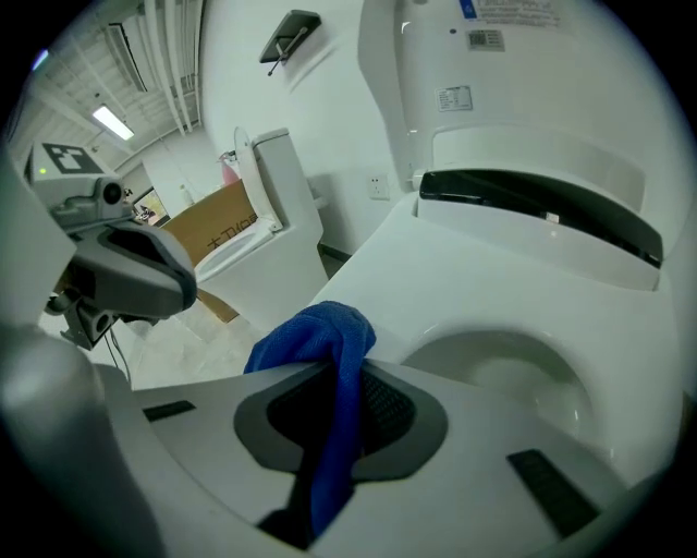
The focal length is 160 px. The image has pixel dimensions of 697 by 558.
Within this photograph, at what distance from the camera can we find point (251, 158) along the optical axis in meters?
0.42

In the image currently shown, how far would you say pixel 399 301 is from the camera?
142mm

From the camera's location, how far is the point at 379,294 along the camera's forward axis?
0.15 meters

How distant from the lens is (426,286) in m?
0.14

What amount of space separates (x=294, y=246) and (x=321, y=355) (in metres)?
0.59

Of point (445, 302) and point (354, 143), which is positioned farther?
point (354, 143)

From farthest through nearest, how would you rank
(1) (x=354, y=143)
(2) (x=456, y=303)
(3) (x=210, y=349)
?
(3) (x=210, y=349) → (1) (x=354, y=143) → (2) (x=456, y=303)

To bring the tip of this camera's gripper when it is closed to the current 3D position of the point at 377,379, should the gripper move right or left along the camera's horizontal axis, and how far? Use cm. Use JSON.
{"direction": "right", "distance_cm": 2.3}

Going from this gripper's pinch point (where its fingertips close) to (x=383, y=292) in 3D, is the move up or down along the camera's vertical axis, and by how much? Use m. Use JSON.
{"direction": "up", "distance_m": 0.039}

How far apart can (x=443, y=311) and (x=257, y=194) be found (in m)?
0.72

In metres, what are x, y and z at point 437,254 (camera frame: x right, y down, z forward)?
(0.090, -0.023, 0.152)

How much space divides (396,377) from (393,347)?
4.8cm

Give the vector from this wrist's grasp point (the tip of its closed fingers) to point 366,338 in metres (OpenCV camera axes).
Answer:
(0.020, -0.013, -0.003)

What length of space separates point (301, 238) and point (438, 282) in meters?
0.58

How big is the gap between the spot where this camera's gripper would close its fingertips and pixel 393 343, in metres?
0.05

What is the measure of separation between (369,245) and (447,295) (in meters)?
0.10

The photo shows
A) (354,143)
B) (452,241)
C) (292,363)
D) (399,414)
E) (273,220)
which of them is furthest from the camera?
(273,220)

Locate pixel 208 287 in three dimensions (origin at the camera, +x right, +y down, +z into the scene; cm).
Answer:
(-51.1, 3.6, 50.3)

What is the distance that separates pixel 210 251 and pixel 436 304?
3.276 feet

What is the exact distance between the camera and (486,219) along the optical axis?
12.5 cm

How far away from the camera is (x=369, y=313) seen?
14.1 centimetres

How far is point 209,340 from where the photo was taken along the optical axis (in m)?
0.83

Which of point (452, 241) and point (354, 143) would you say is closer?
point (452, 241)

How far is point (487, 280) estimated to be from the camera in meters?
0.12

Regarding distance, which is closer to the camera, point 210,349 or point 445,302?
point 445,302

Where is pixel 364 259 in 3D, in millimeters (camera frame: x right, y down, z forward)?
(19, -19, 178)

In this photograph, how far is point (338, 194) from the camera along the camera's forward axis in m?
0.68
